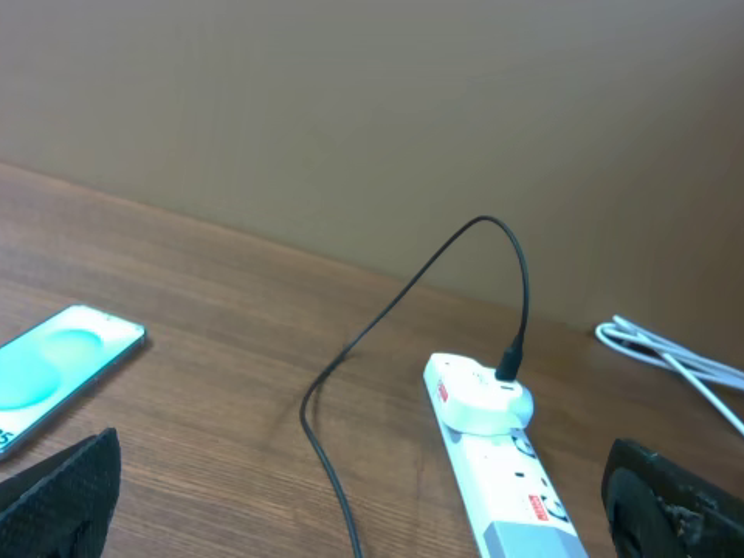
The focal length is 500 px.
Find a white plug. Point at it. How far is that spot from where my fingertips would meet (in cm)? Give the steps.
Where the fingertips would meet: pixel (361, 462), depth ≈ 9.5 cm
White plug: pixel (485, 403), depth ≈ 36.2 cm
Forward = object depth - fingertip depth = 36.2 - 9.5 = 26.7 cm
Right of the fingertips ≈ 8.9 cm
Down from the fingertips ≈ 5.6 cm
Total distance = sqrt(forward^2 + right^2 + down^2) = sqrt(26.7^2 + 8.9^2 + 5.6^2) = 28.7 cm
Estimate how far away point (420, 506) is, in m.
0.331
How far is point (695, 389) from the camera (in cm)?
60.2
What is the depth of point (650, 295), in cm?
64.3
